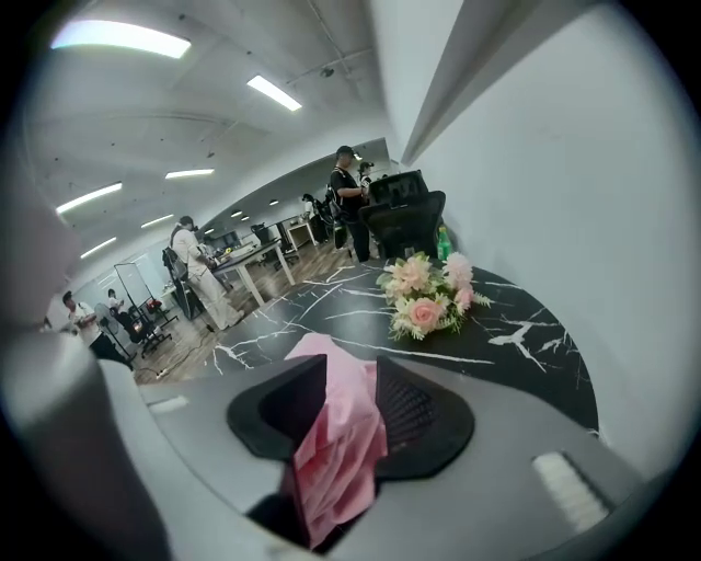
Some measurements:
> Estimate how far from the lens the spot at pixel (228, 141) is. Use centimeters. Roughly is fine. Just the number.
278
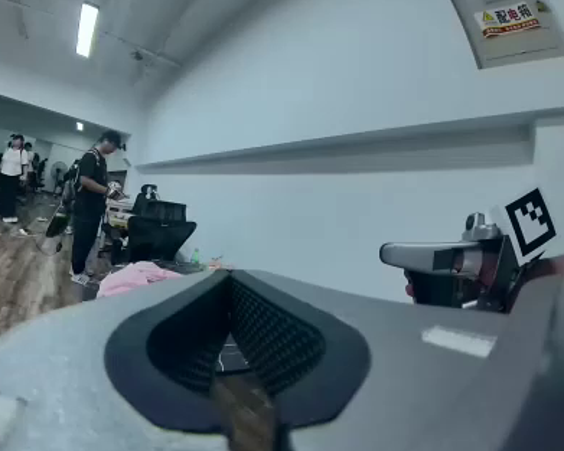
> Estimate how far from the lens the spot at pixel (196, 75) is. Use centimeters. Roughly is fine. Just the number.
210
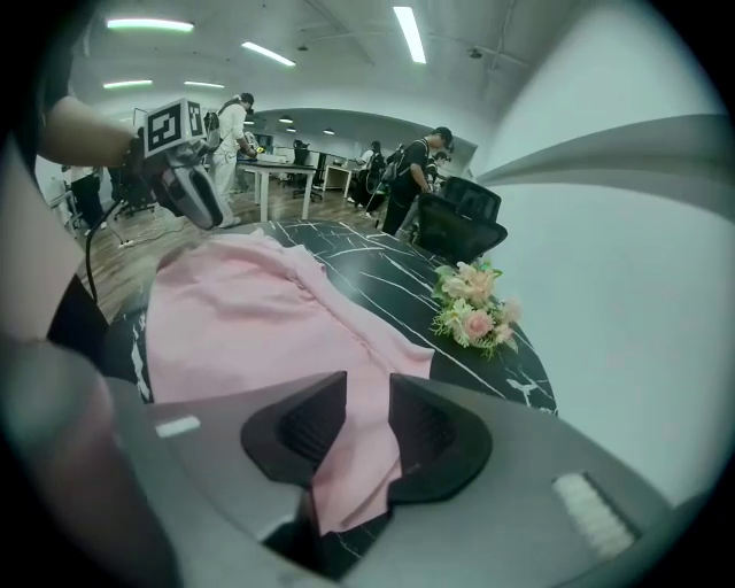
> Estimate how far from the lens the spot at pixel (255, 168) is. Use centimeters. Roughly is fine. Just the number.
133
